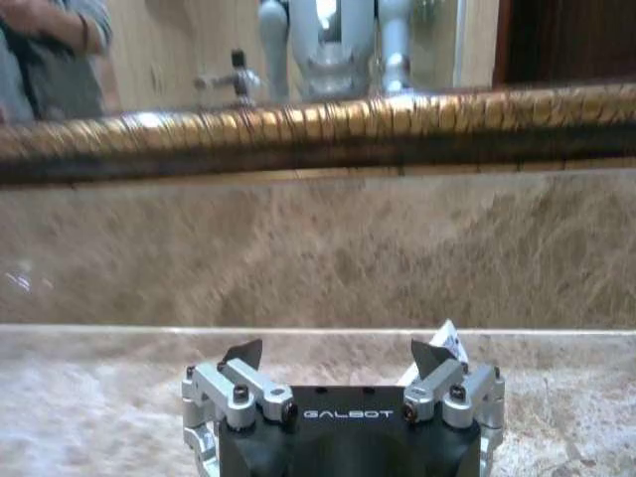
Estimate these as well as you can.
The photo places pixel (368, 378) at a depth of 28.9 centimetres.
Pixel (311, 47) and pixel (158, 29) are 159.8 centimetres apart.
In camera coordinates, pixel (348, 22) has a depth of 101.8 centimetres.
